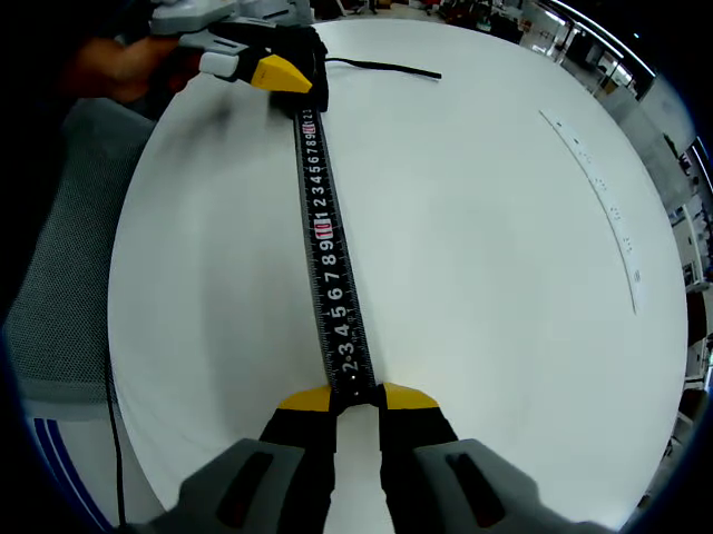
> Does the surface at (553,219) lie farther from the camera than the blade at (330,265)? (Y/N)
Y
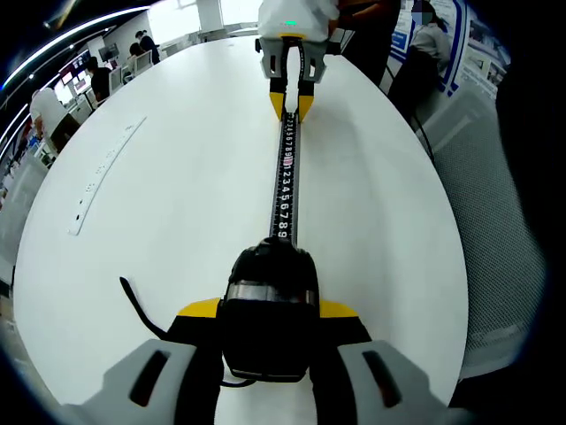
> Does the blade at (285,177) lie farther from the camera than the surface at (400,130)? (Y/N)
N
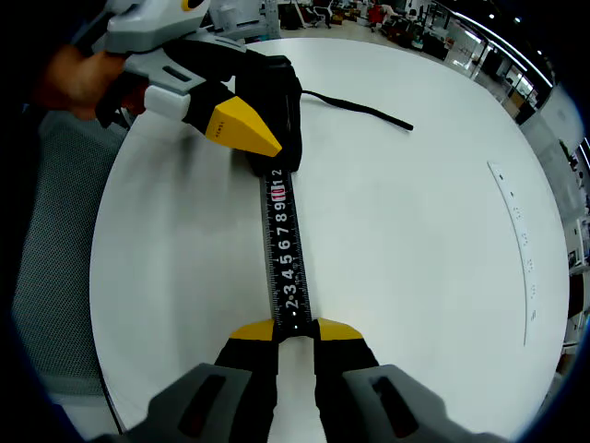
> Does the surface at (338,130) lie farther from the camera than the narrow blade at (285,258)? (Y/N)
Y
